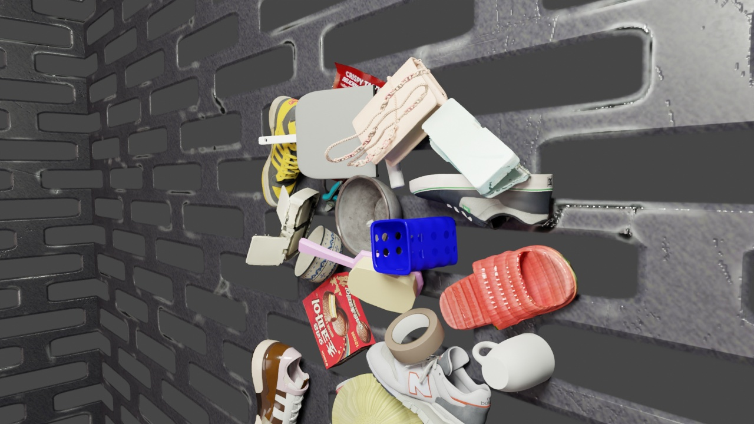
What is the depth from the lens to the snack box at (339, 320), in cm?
109.1
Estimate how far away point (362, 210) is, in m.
0.931
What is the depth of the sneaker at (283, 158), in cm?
112.9
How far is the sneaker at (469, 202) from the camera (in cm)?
79.0
